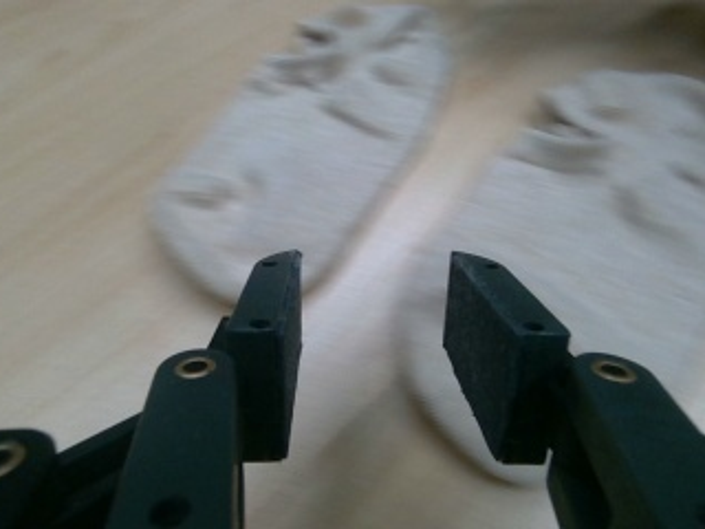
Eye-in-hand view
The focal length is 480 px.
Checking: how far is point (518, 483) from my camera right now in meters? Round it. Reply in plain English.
I'd say 0.13 metres.

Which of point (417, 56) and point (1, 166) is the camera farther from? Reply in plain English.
Looks like point (417, 56).

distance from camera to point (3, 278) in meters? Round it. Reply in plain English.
Around 0.16 metres.

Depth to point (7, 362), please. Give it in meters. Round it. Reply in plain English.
Approximately 0.14 metres.

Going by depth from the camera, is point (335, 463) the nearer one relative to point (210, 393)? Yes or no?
No

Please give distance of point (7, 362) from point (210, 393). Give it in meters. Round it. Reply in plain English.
My estimate is 0.12 metres.

